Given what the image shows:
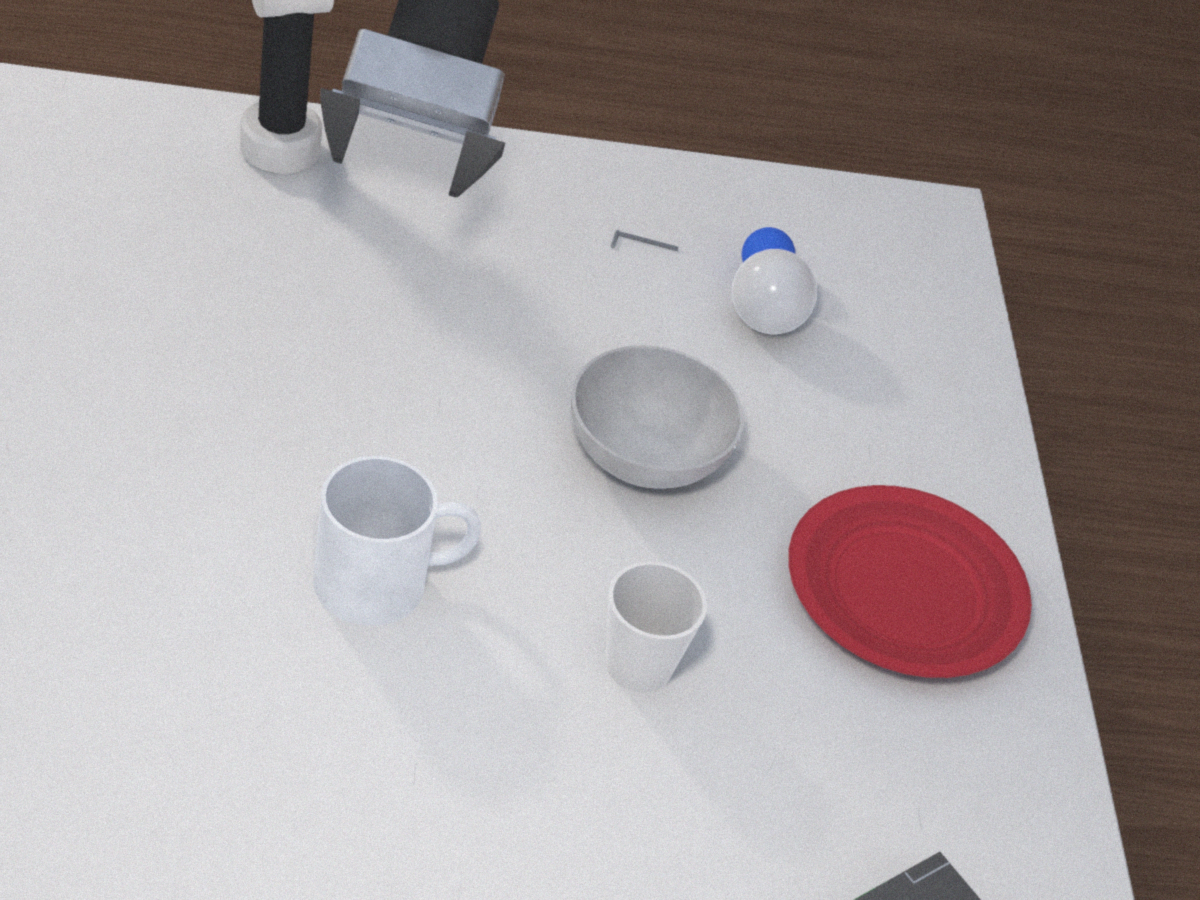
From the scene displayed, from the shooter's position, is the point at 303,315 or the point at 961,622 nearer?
the point at 961,622

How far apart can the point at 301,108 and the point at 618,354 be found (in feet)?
1.229

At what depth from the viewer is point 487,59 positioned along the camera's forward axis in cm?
307.4

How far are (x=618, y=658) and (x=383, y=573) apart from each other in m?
0.176

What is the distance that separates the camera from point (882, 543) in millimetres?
1593

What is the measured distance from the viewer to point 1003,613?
1.553m

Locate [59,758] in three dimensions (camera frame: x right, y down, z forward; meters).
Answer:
(-0.355, 0.203, 1.341)

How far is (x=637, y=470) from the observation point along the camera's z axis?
1543 mm

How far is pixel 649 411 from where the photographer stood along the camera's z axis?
1647 millimetres

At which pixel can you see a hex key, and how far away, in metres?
(641, 239), 1.802 metres

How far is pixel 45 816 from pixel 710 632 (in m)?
0.491

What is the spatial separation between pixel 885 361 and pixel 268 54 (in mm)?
584

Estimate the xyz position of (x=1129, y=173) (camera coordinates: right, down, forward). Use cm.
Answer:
(81.7, -42.7, 314.6)

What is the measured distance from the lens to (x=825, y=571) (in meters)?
1.557

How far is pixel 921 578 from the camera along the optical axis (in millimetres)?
1574

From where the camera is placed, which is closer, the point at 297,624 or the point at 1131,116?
the point at 297,624

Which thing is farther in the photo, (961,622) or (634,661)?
(961,622)

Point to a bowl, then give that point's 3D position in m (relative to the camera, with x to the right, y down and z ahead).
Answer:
(655, 415), at (0.045, -0.028, 1.647)

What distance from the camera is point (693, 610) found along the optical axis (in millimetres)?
1441
